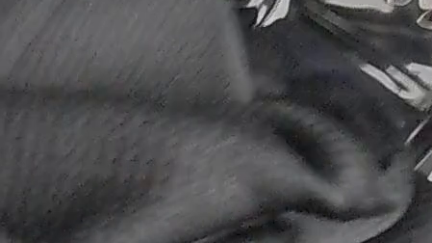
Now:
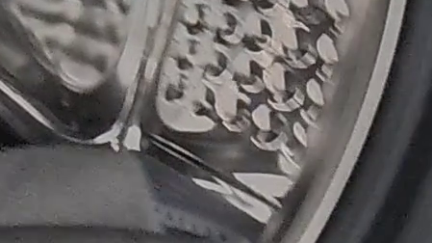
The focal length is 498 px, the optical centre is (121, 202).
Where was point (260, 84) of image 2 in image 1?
out of view
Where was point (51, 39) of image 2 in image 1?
out of view
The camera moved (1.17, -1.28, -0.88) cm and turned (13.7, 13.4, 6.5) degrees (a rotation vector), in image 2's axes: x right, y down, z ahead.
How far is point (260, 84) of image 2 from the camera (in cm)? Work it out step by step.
Same point in image 1: out of view, so can't triangulate
Depth ~ 32.0 cm
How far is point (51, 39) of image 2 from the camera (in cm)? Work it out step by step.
Same point in image 1: out of view, so can't triangulate
Depth ~ 33.1 cm
